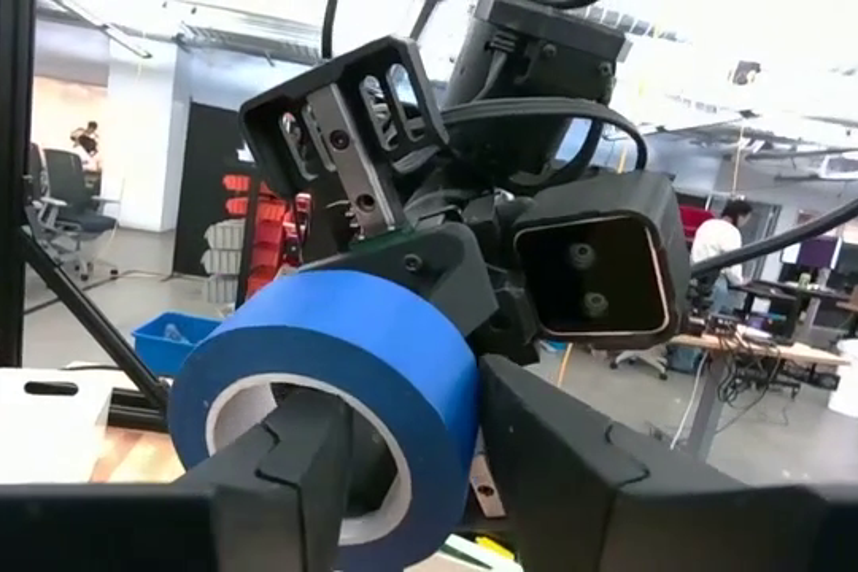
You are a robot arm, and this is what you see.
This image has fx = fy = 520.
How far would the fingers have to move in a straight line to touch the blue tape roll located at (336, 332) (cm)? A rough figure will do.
3
